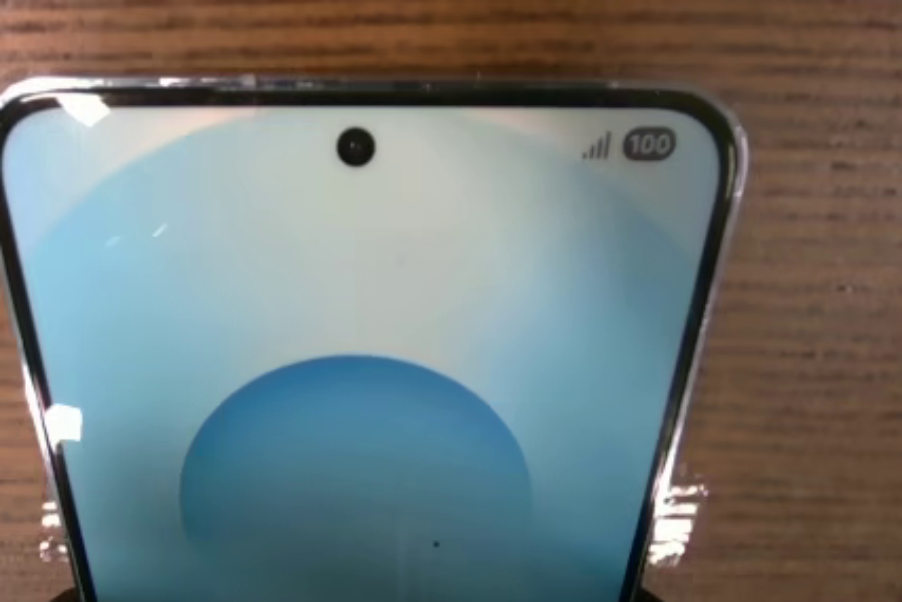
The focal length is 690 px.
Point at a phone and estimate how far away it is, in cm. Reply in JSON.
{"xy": [362, 281], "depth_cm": 7.0}
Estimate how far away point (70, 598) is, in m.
0.086
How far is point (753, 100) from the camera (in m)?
0.074
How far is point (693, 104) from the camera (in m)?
0.066
